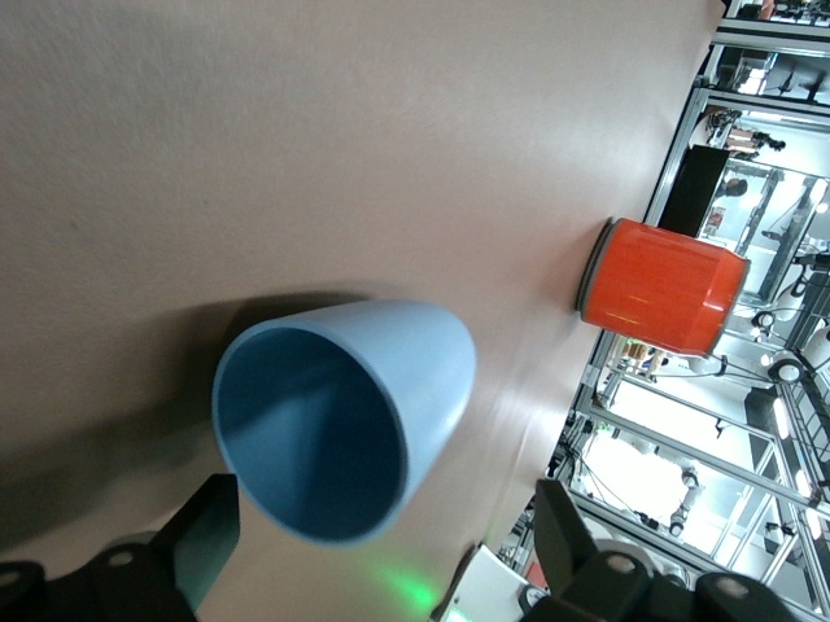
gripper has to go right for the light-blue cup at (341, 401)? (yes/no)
no
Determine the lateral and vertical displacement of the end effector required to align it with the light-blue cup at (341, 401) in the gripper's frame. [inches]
left by 0.9 in and up by 0.8 in
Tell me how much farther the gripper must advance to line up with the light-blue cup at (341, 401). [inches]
2.2 in
